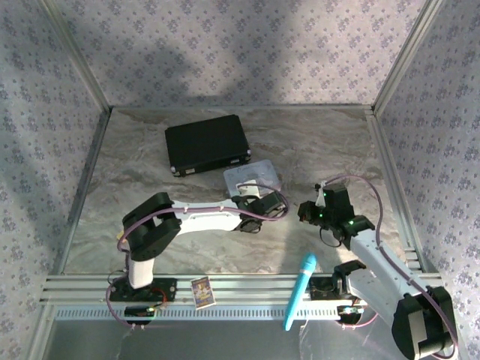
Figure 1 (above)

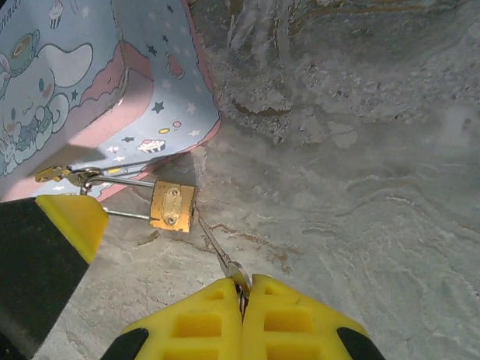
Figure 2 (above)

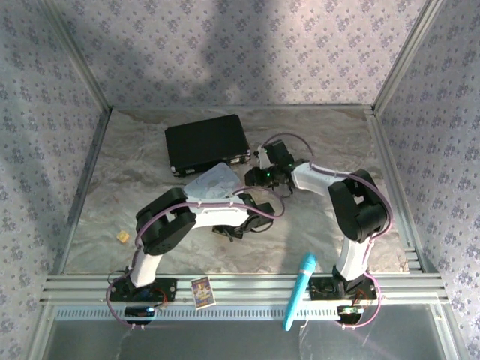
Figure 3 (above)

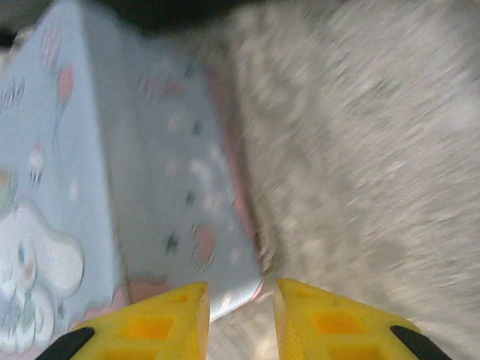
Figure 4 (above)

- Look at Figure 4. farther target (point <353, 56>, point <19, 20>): point <19, 20>
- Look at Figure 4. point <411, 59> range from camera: 10.9 centimeters
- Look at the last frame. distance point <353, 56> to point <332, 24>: 1.8 centimeters
